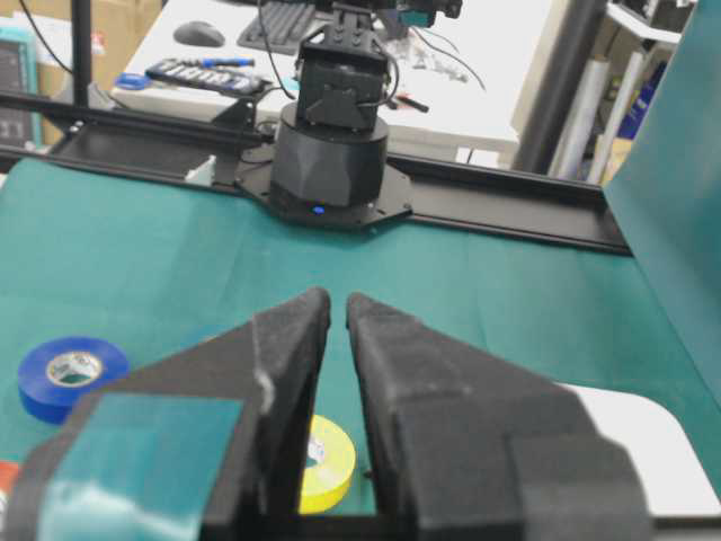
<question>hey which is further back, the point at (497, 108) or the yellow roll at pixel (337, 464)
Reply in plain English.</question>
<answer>The point at (497, 108) is the farther one.</answer>
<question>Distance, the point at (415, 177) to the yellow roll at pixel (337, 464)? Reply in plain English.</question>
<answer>I get 56.0 centimetres.</answer>
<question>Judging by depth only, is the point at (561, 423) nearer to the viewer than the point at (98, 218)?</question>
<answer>yep</answer>
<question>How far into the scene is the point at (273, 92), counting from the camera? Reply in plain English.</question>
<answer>113.8 centimetres, roughly.</answer>
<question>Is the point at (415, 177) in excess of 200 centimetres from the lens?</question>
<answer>nope</answer>
